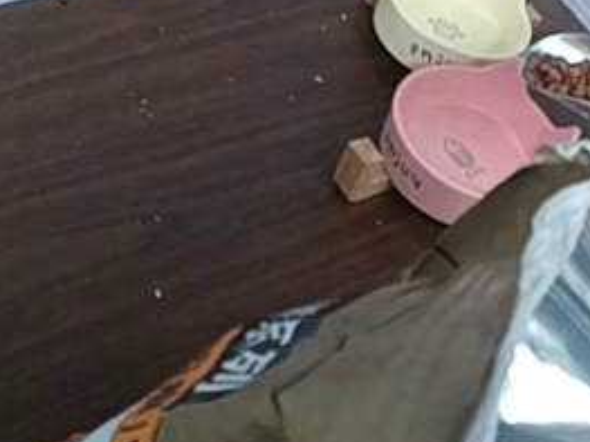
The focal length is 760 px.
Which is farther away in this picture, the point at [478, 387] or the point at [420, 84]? point at [420, 84]
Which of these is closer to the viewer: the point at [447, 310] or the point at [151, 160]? point at [447, 310]
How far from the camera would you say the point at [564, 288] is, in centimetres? 13.9
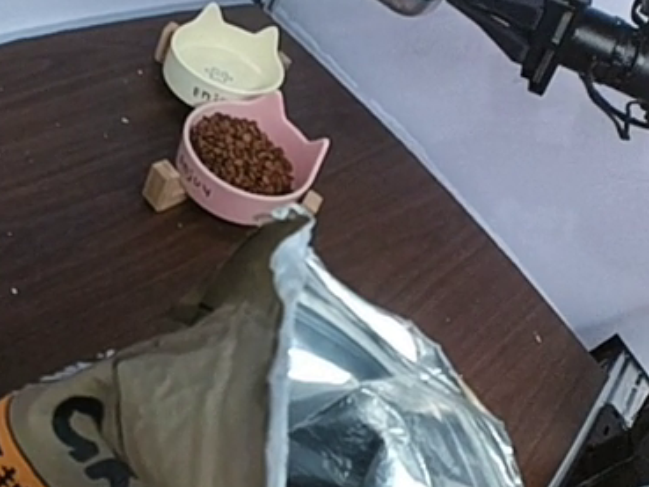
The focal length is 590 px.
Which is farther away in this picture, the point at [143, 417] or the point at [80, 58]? point at [80, 58]
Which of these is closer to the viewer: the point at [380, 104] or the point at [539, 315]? point at [539, 315]
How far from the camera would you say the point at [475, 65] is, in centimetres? 72.1
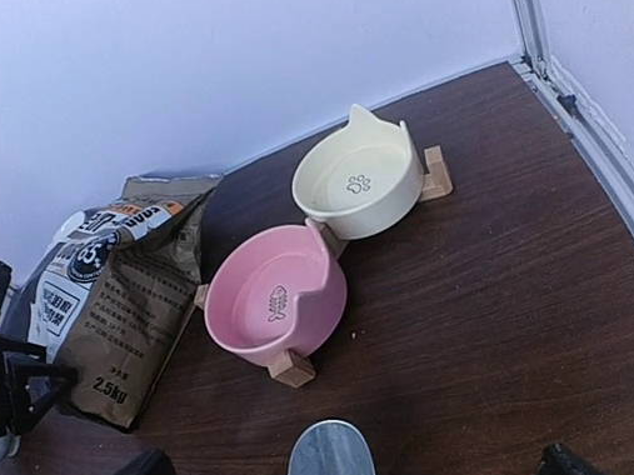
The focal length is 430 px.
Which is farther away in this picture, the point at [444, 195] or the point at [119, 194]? point at [119, 194]
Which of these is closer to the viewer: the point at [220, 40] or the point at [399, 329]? point at [399, 329]
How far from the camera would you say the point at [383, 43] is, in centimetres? 51.0
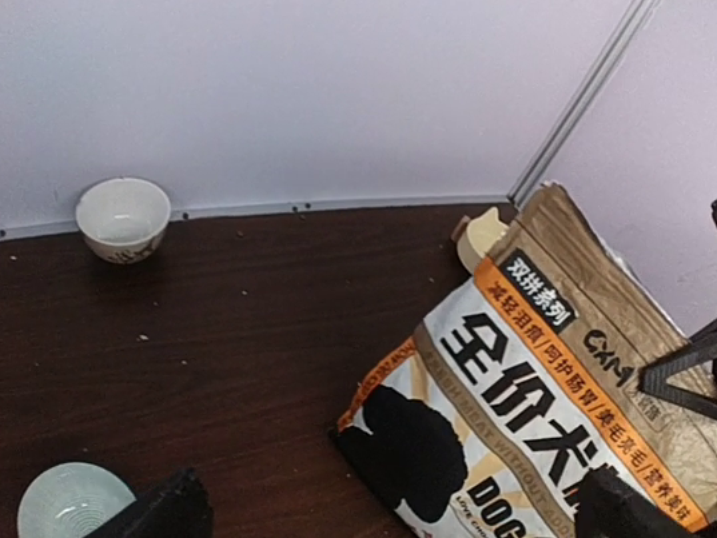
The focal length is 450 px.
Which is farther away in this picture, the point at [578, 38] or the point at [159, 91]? point at [578, 38]
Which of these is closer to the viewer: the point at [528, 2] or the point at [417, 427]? point at [417, 427]
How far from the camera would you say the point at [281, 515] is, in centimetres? 38.3
